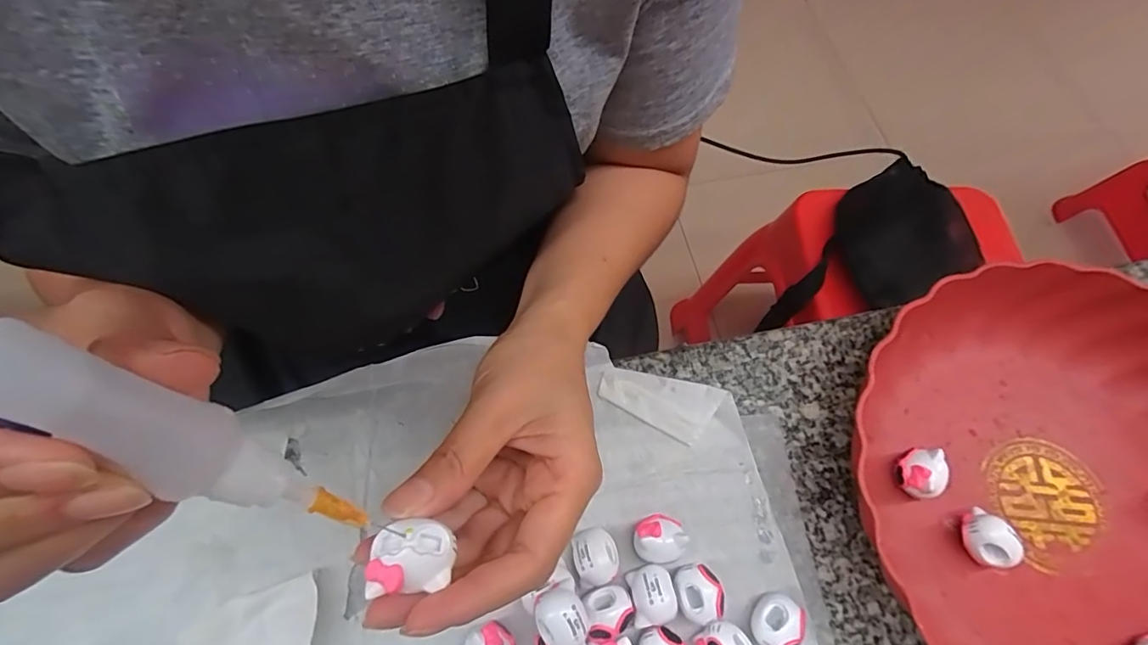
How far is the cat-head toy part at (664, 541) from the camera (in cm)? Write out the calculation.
Edge pixels: (633, 538), (688, 538)
Actual span ~ 2.8 cm
Span in the image = 688 - 633 = 55 px
Focal length ~ 510 px
Depth = focal length * actual span / span in the image = 510 * 2.8 / 55 = 26.0 cm
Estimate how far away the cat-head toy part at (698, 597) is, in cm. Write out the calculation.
Edge pixels: (701, 562), (701, 625)
Actual span ~ 3.0 cm
Span in the image = 625 - 562 = 63 px
Depth = focal length * actual span / span in the image = 510 * 3.0 / 63 = 24.3 cm
